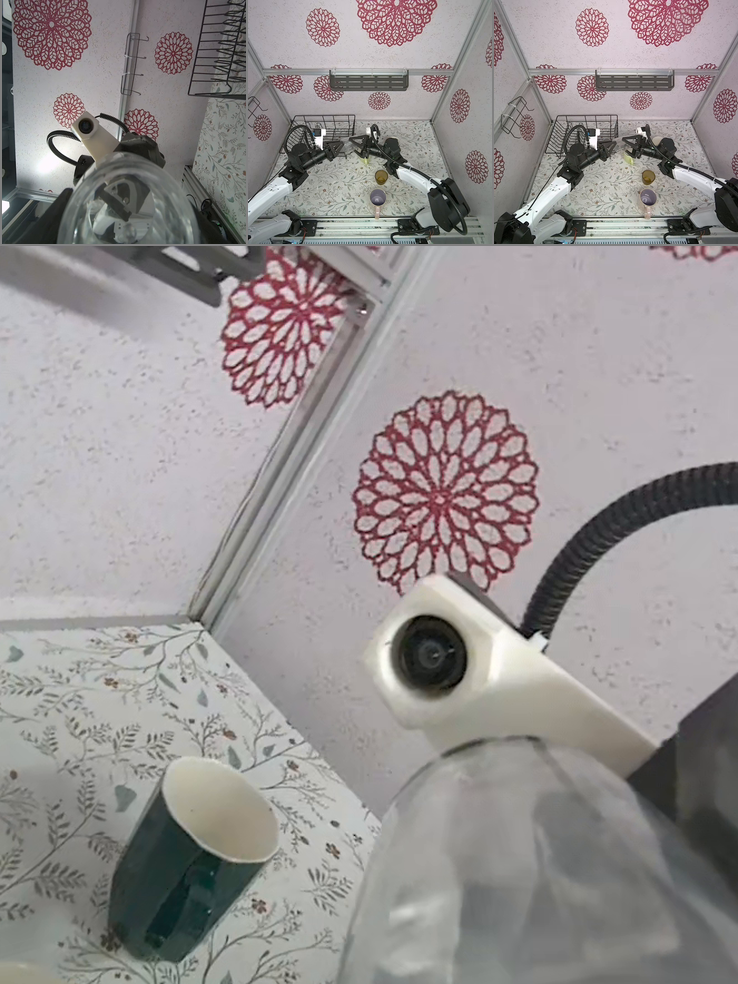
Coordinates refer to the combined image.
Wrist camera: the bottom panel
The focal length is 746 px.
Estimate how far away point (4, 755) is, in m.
0.56
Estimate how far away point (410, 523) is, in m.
0.82
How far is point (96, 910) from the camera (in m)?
0.50
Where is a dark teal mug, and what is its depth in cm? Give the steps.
Position in the image: (189, 865)
Opposite edges: (132, 833), (242, 895)
Apparent size = √((242 - 132)² + (895 - 833)²) = 126 px
True size ≈ 7.5 cm
Depth = focal length × true size / apparent size = 746 × 7.5 / 126 = 44.4 cm
